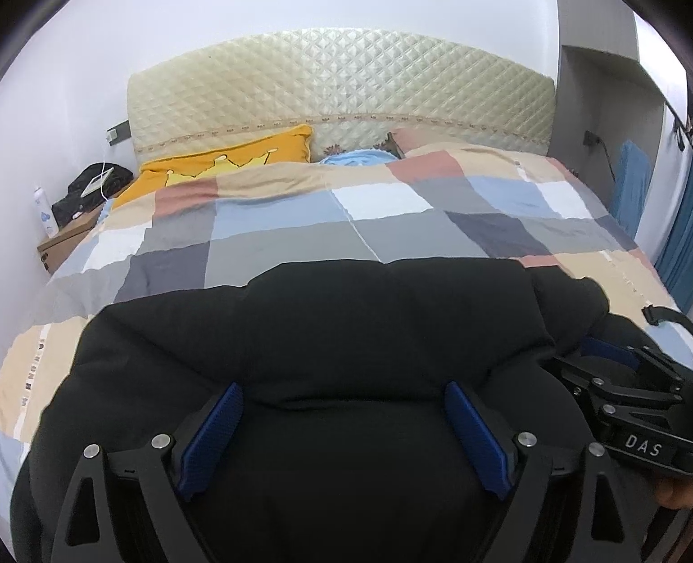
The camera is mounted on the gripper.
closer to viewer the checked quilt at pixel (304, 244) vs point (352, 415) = Point (352, 415).
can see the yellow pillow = Yes.
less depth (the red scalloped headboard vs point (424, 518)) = Not visible.
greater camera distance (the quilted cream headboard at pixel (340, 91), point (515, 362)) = The quilted cream headboard at pixel (340, 91).
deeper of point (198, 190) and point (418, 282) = Point (198, 190).
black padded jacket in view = Yes.
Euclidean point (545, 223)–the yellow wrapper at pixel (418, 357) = Not in this picture.
